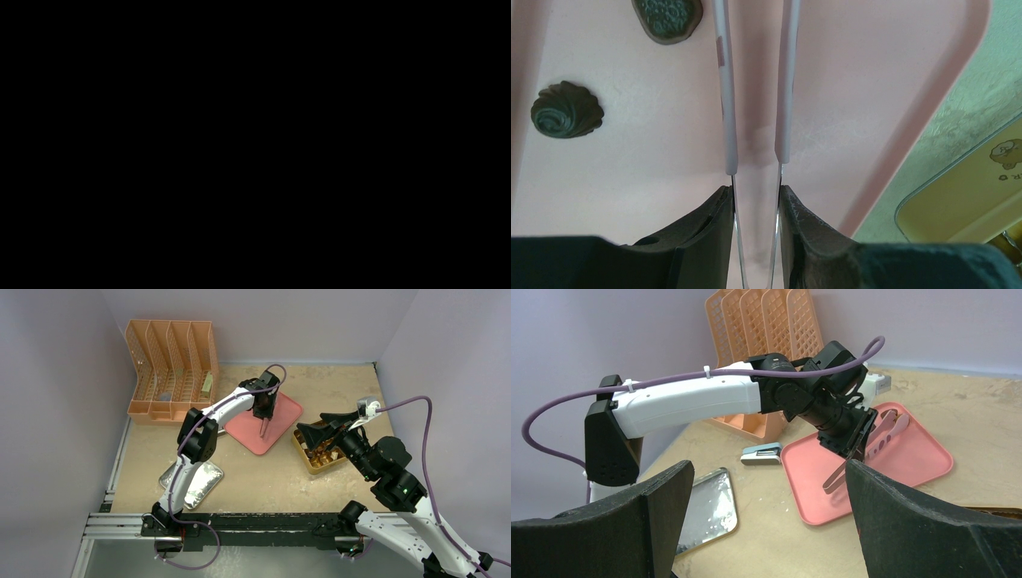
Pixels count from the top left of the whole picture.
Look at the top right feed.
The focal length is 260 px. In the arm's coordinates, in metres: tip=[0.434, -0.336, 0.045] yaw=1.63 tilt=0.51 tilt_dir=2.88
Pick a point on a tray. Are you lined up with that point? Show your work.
Tray: at (873, 90)
Going straight down, the gripper lands at: (751, 173)
Error right in the image ≈ 0.077 m
Error up in the image ≈ 0.053 m
Image right, in the arm's axes = (cos(yaw), sin(yaw)) = (cos(1.63), sin(1.63)) = (-0.059, 0.998)
Image up, in the arm's axes = (-sin(yaw), cos(yaw)) = (-0.998, -0.059)
Move = error right * image right + error up * image up = 0.077 * (-0.059, 0.998) + 0.053 * (-0.998, -0.059) = (-0.057, 0.074) m
Target = tip + move = (0.434, -0.336) + (-0.057, 0.074) = (0.377, -0.262) m
Length of the move = sqrt((-0.057)^2 + 0.074^2) = 0.093 m
Lined up (within 0.02 m)? 0.093 >= 0.02, so no
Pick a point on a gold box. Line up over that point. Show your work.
Gold box: at (970, 199)
Going straight down, the gripper lands at: (751, 173)
Error right in the image ≈ 0.143 m
Error up in the image ≈ -0.018 m
Image right, in the arm's axes = (cos(yaw), sin(yaw)) = (cos(1.63), sin(1.63)) = (-0.059, 0.998)
Image up, in the arm's axes = (-sin(yaw), cos(yaw)) = (-0.998, -0.059)
Move = error right * image right + error up * image up = 0.143 * (-0.059, 0.998) + (-0.018) * (-0.998, -0.059) = (0.010, 0.144) m
Target = tip + move = (0.434, -0.336) + (0.010, 0.144) = (0.444, -0.192) m
Length of the move = sqrt(0.010^2 + 0.144^2) = 0.144 m
Lined up to begin with (within 0.02 m)? 0.144 >= 0.02, so no
